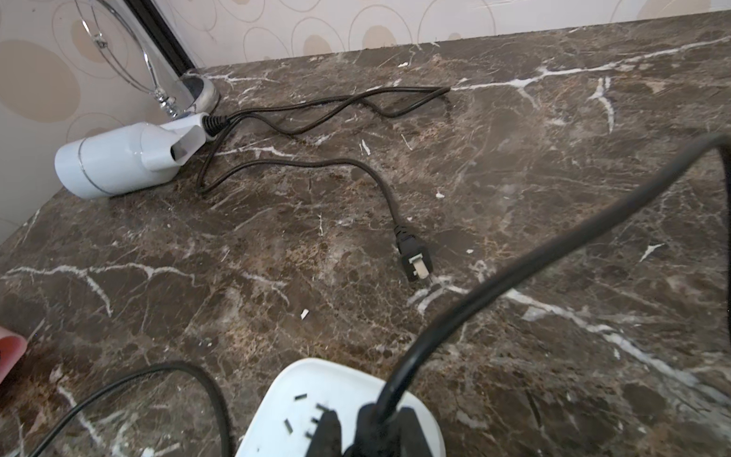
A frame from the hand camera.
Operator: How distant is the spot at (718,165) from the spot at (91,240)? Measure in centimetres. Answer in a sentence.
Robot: Taking depth into account, the spot at (91,240) and the spot at (718,165) are 57.8 cm apart.
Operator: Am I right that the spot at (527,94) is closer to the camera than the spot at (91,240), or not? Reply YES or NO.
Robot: YES
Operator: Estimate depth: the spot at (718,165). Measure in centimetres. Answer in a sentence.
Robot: The range from the camera to the spot at (718,165) is 20.6 cm.
